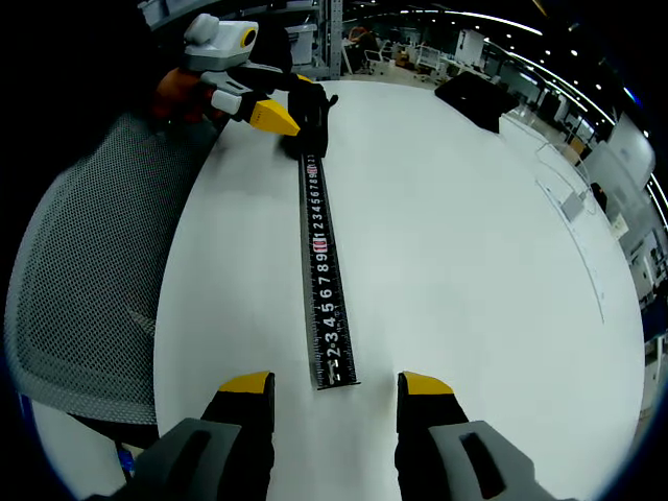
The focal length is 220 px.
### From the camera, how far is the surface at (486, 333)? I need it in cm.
That's 14.2 centimetres.

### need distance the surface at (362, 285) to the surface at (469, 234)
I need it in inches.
The distance is about 4.8 inches.

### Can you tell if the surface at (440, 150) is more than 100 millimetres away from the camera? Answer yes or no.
yes

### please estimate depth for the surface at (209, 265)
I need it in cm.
Looks like 17.1 centimetres.

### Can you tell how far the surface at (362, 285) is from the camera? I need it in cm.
The depth is 16.4 centimetres.

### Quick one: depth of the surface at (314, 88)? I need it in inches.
Looks like 8.0 inches.

